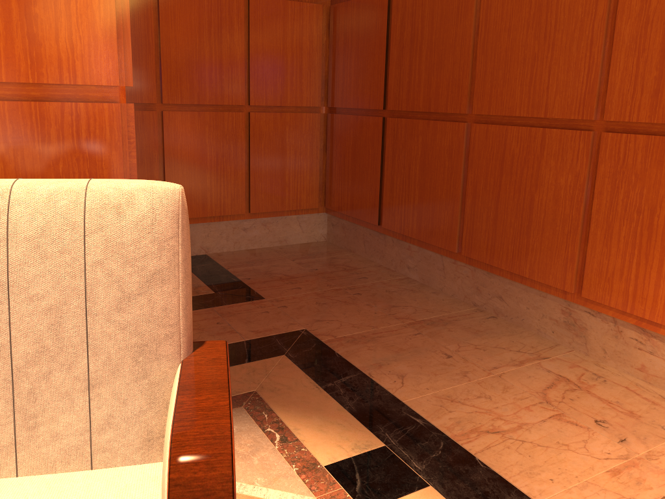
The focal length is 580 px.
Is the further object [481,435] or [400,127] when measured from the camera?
[400,127]

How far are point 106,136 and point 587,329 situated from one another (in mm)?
2249

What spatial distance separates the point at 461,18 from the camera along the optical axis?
10.4 ft

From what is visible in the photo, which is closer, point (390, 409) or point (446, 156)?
point (390, 409)

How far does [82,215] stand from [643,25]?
2222 mm

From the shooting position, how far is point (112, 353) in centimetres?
121

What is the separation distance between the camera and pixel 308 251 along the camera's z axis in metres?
4.44

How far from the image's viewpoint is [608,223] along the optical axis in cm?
251

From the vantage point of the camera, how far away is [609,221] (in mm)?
2502

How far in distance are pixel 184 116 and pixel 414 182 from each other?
5.38 ft

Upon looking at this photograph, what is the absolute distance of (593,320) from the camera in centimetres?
267

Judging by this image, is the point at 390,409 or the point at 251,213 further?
the point at 251,213

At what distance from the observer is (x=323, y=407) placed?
2203 mm

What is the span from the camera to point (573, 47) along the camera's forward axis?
258 cm

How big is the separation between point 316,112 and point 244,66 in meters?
0.69

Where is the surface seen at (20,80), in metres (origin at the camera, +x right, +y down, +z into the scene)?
(-0.84, -0.39, 1.55)

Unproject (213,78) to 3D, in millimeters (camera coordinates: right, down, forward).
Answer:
(-827, -1029, 4016)

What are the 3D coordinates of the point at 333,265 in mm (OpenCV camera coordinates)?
(7, 277, 4093)

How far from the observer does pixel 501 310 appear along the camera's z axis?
3.17 m

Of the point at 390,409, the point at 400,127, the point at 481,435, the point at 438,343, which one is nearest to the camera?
the point at 481,435

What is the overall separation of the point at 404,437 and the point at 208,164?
2666 millimetres

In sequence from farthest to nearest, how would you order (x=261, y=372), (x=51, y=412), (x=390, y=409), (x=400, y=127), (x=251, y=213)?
(x=251, y=213) > (x=400, y=127) > (x=261, y=372) > (x=390, y=409) > (x=51, y=412)

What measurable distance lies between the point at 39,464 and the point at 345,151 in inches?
133
